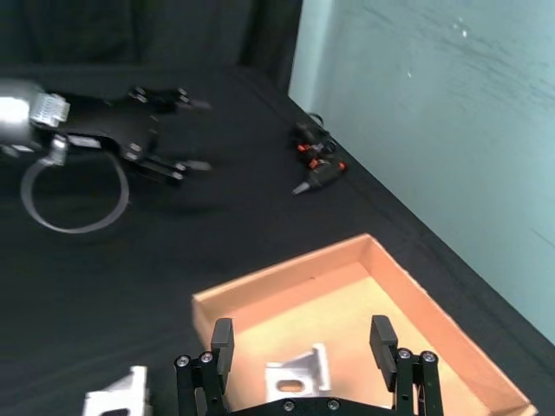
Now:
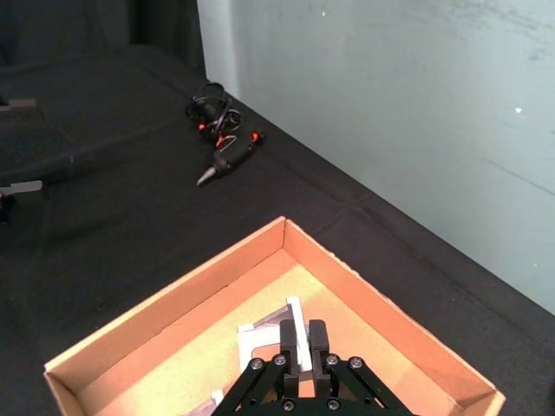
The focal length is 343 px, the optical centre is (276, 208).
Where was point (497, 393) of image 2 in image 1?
[529, 407]
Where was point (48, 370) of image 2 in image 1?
[196, 299]
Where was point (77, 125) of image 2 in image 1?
[197, 124]
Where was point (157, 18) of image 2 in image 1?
[262, 47]
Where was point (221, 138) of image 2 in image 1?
[315, 161]
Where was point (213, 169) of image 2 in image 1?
[308, 184]
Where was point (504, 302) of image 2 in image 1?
[539, 350]
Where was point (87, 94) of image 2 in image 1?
[204, 100]
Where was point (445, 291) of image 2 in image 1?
[488, 328]
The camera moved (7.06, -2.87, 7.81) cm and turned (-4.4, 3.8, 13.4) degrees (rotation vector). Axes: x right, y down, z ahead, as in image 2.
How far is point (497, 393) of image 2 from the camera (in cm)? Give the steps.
Match in image 1: (529, 407)
Lens distortion: small
With the camera's turn undone = (529, 407) rotated by (4.4, -3.8, -13.4) degrees = (521, 310)
Disparity in y = 310 - 393 = -83 px
Pixels from centre = 310 - 208 = 102 px
Depth = (focal length * move down - pixels from centre * move ahead) / disparity = (343 * (-2.87) - 102 * 7.81) / (-83) = (-984.41 - 796.62) / (-83) = -1781.03 / (-83) = 21.5 cm
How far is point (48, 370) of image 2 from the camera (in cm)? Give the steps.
Match in image 1: (196, 299)
Lens distortion: small
With the camera's turn undone = (196, 299) rotated by (4.4, -3.8, -13.4) degrees = (194, 291)
Disparity in x = 194 - 48 = 146 px
Pixels from centre = 194 - 276 = -82 px
Depth = (focal length * move right - pixels from centre * move ahead) / disparity = (343 * 7.06 - (-82) * 7.81) / 146 = (2421.58 - (-640.42)) / 146 = 3062 / 146 = 21.0 cm
